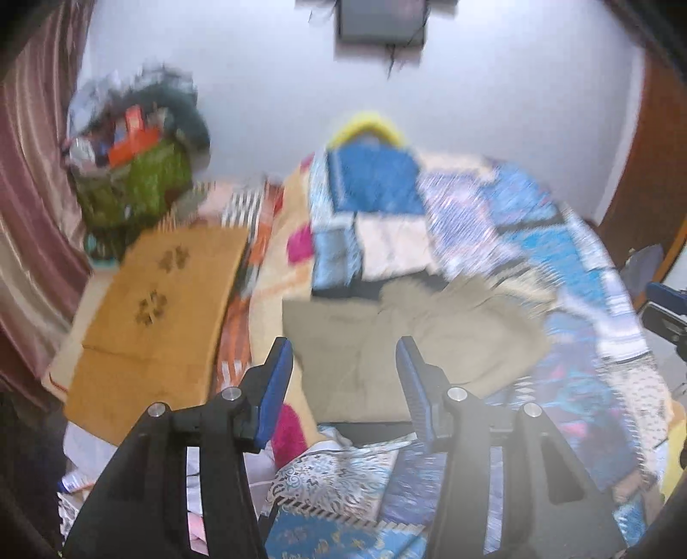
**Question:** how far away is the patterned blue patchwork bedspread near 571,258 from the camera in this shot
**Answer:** 44.9 centimetres from the camera.

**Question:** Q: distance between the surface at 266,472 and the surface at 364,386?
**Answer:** 15.9 centimetres or so.

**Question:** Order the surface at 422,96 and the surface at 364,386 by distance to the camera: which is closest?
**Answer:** The nearer one is the surface at 364,386.

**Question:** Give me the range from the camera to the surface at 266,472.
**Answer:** The depth is 23.5 centimetres.

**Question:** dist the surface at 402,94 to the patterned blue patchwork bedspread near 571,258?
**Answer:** Roughly 109.4 centimetres.

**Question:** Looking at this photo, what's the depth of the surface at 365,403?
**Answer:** Maybe 26.5 centimetres.

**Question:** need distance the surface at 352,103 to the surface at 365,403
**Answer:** Roughly 130.4 centimetres in a straight line.

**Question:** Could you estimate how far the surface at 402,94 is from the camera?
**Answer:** The depth is 106.9 centimetres.

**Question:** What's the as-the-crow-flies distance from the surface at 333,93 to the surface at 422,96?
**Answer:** I'd say 45.1 centimetres.

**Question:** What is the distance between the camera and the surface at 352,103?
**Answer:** Estimated at 110.7 centimetres.

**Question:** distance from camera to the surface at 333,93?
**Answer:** Maybe 106.4 centimetres.

